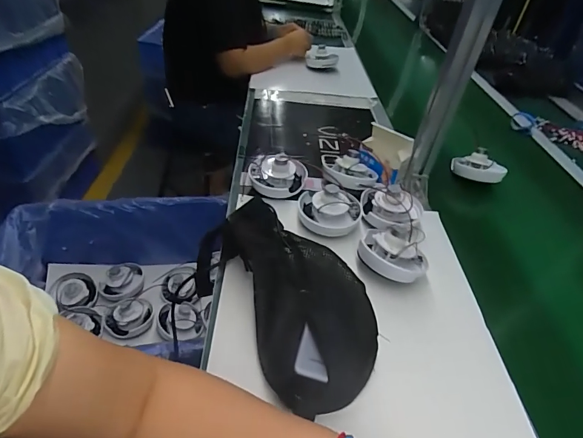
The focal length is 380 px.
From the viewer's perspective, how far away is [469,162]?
782mm

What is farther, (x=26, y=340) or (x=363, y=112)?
(x=363, y=112)

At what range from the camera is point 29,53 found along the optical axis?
114.1cm

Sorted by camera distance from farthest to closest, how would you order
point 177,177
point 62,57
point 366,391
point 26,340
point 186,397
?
point 177,177 → point 62,57 → point 366,391 → point 186,397 → point 26,340

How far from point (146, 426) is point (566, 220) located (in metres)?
0.920

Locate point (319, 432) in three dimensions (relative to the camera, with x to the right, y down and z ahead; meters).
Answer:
(0.024, 0.185, 0.331)

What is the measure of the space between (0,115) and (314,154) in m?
0.862

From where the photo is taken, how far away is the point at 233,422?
1.100 ft

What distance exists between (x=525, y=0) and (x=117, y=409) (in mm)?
2102

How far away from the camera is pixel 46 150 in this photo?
4.270 ft

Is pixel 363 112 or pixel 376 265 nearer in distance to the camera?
pixel 376 265

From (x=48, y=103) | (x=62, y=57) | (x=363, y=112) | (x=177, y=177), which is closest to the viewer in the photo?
(x=363, y=112)

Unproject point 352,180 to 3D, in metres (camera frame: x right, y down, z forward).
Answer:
(0.108, -0.068, 0.679)

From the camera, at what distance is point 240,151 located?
2.704ft

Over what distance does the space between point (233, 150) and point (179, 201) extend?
577 millimetres

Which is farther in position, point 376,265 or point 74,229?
point 74,229

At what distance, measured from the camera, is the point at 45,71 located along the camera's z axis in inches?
47.39

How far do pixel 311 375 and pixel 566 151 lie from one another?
0.926m

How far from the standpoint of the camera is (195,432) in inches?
13.01

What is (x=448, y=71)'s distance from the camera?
0.596m

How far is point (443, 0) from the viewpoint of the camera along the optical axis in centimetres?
158.7

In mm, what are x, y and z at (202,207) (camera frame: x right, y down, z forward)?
(-207, -28, 890)

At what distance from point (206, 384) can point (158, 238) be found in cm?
60.7
